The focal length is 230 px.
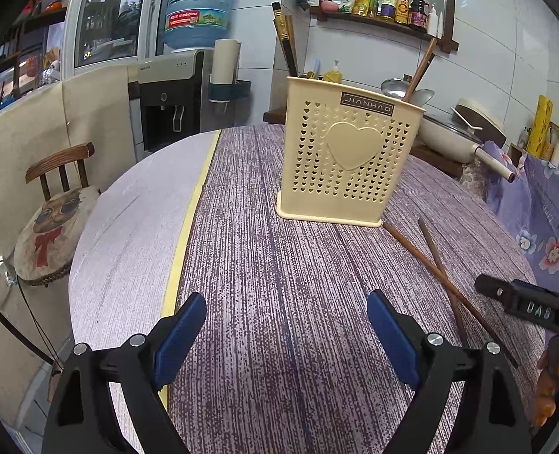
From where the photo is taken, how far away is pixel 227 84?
656 millimetres

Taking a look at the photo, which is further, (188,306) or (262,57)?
(262,57)

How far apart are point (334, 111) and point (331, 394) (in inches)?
8.89

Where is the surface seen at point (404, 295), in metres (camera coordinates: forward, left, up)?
(0.187, -0.118, -0.065)

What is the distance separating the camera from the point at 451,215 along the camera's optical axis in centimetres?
32.3

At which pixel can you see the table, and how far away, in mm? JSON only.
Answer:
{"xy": [136, 204], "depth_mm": 261}

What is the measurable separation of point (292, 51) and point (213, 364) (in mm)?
253

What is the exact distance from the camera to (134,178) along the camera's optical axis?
0.315 meters

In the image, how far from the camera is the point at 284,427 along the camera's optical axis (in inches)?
3.89

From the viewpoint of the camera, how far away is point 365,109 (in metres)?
0.181

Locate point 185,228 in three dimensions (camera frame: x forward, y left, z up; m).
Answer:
(0.234, 0.102, -0.001)

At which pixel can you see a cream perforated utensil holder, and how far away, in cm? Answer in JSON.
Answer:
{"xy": [347, 156], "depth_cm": 21.3}

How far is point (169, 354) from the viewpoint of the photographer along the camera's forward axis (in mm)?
67

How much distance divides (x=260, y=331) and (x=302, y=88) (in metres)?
0.201

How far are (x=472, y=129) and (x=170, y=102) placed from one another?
1148 mm

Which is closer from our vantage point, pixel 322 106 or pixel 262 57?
pixel 322 106

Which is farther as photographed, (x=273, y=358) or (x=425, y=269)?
(x=425, y=269)

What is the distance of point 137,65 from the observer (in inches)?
24.04

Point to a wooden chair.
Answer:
(50, 212)

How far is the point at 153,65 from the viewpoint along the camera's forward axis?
592 millimetres
